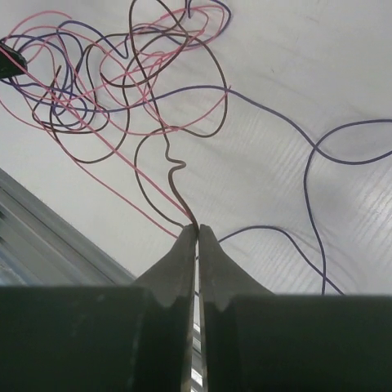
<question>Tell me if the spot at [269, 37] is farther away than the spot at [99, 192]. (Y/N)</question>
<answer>N.</answer>
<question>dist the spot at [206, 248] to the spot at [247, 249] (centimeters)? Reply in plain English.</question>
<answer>About 16.3 cm.</answer>
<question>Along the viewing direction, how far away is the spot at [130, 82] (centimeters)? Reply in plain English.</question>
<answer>Somewhere near 30.2 cm.</answer>
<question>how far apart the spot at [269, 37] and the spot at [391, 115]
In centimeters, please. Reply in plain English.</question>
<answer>roughly 10.9 cm</answer>
